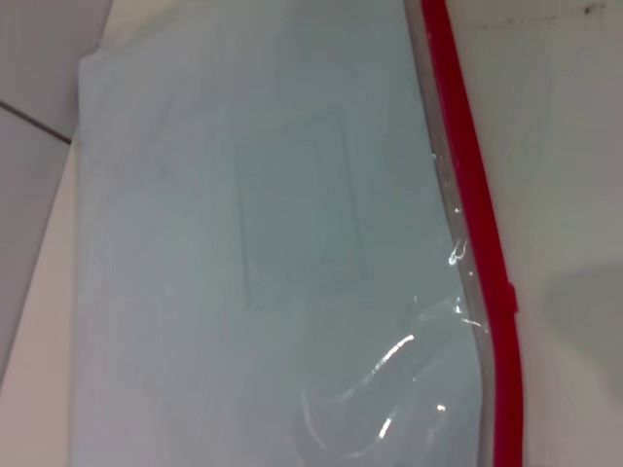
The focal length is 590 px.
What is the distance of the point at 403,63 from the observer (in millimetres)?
276

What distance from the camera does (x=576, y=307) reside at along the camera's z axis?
220 mm

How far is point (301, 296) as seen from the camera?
272 mm

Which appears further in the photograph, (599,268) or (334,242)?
(334,242)

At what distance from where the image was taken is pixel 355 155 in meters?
0.275

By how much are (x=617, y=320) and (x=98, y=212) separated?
284 mm

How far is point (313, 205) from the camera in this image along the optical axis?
0.917ft

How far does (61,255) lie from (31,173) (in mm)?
54

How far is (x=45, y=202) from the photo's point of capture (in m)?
0.385

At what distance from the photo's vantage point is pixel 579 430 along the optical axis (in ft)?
0.684

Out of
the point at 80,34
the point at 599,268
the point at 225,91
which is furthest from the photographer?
the point at 80,34

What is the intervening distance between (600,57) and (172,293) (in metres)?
0.226

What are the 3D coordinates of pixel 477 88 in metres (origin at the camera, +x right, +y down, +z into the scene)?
(0.076, -0.066, 0.264)

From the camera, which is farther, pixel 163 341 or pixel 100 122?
pixel 100 122

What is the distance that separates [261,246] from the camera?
0.947ft

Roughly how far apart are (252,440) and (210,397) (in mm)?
31

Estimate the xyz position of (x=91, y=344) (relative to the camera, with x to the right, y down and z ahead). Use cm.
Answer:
(-11.9, 6.1, 33.5)
